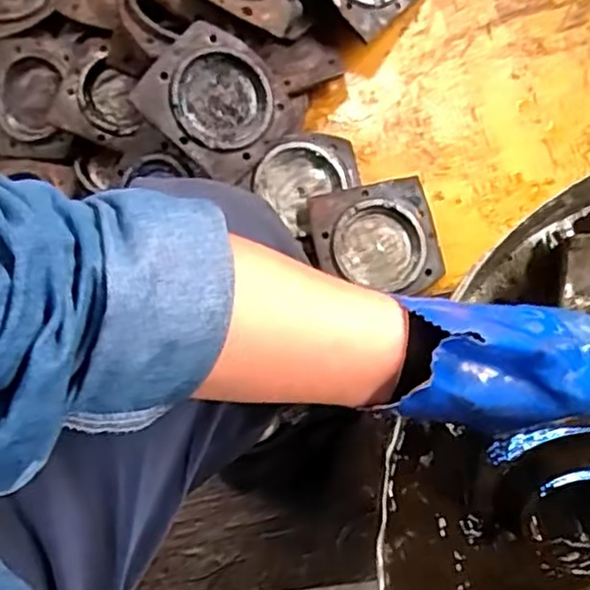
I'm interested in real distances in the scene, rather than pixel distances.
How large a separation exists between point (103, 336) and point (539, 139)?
2.707 ft

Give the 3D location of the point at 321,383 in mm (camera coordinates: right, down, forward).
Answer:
(15, 48, 358)

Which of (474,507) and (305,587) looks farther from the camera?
(305,587)

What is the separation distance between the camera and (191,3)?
98.0 cm

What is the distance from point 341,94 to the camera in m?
1.07

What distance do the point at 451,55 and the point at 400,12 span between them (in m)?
0.11

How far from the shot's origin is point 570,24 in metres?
1.03

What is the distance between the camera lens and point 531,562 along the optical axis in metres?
0.46

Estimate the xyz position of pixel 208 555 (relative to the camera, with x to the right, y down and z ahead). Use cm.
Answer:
(-10.6, 32.8, 83.5)

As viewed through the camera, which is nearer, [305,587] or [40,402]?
[40,402]

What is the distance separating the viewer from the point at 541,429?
45.0cm

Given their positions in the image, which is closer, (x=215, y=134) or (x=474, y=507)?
(x=474, y=507)

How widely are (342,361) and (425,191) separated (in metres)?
0.66

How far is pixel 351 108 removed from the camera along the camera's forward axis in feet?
3.48

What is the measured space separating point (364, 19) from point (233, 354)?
0.86m

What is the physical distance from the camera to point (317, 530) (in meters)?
0.81

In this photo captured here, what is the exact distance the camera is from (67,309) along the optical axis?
0.935 ft

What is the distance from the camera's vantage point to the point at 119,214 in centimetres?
32.8

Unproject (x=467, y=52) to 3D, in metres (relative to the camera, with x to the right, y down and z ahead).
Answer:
(0.263, -0.355, 1.051)

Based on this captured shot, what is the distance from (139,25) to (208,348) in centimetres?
77.0

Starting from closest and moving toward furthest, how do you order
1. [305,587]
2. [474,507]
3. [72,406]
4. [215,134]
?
[72,406] → [474,507] → [305,587] → [215,134]

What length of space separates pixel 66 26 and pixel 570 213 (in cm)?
99.2

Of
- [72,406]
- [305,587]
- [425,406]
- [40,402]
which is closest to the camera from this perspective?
[40,402]
